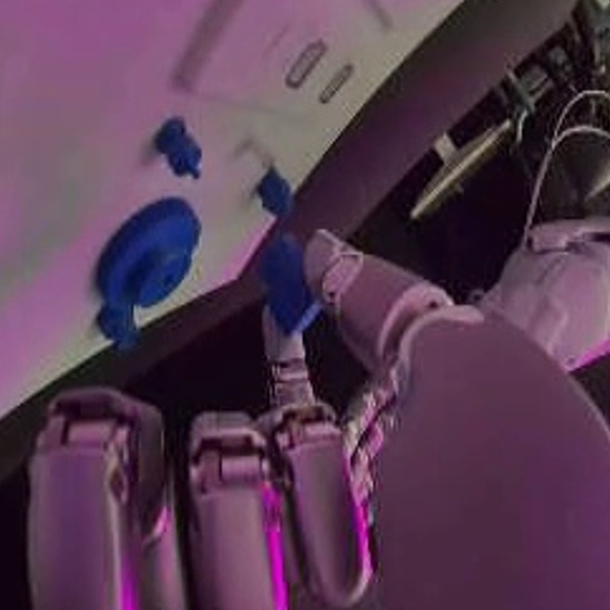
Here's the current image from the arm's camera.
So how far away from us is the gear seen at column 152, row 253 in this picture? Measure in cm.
approximately 16.8cm
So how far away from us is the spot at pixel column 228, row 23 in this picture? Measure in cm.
approximately 10.7cm
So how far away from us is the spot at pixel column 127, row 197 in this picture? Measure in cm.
approximately 14.6cm
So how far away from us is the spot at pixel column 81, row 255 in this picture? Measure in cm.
approximately 14.5cm
